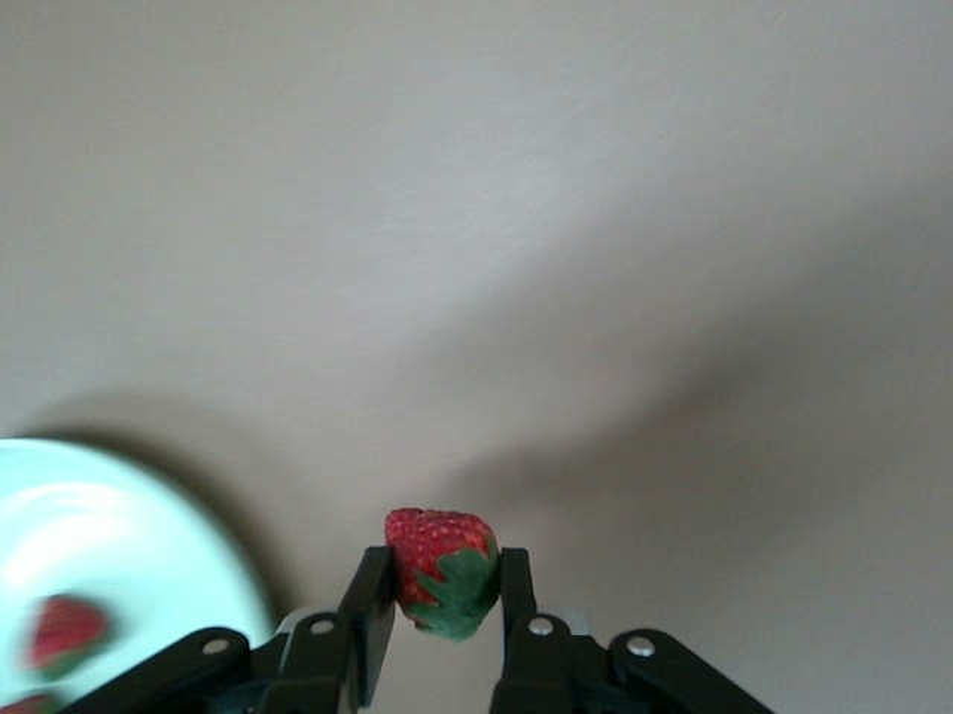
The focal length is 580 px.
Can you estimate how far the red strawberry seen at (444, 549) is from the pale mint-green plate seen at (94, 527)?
205 millimeters
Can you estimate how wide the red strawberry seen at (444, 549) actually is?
25 millimeters
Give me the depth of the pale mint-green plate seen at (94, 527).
259 millimeters
